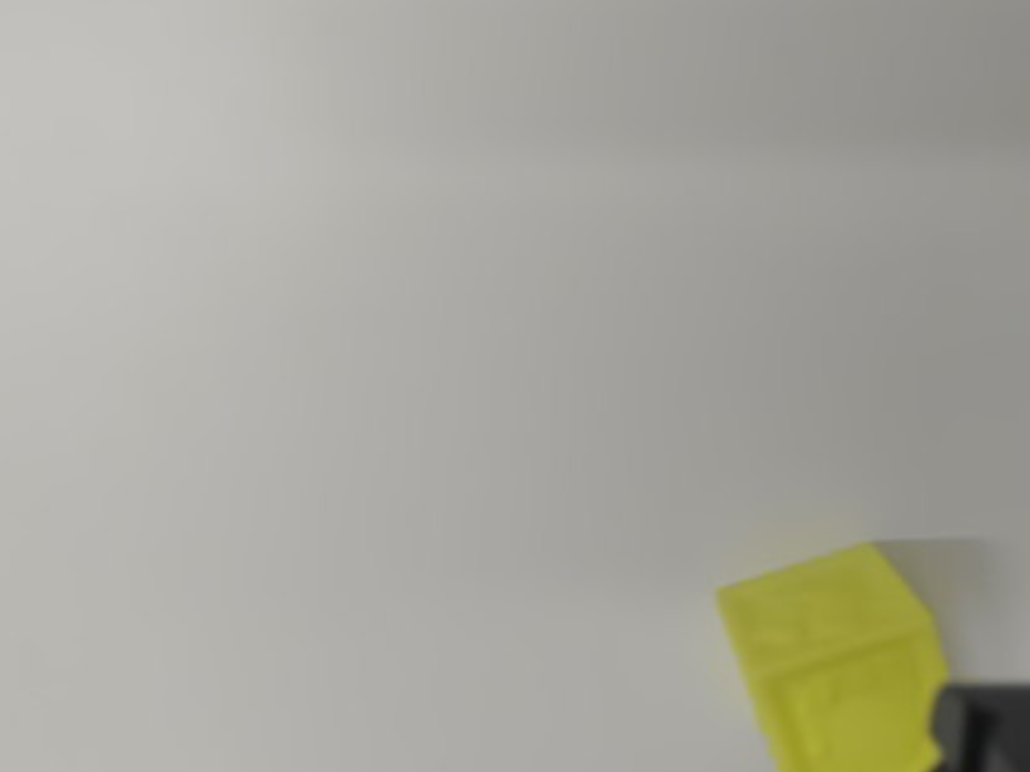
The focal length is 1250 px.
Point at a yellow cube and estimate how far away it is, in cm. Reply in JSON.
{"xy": [835, 639], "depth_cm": 36.9}
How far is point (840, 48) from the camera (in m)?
0.369
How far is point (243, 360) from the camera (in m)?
0.398
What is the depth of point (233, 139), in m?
0.379
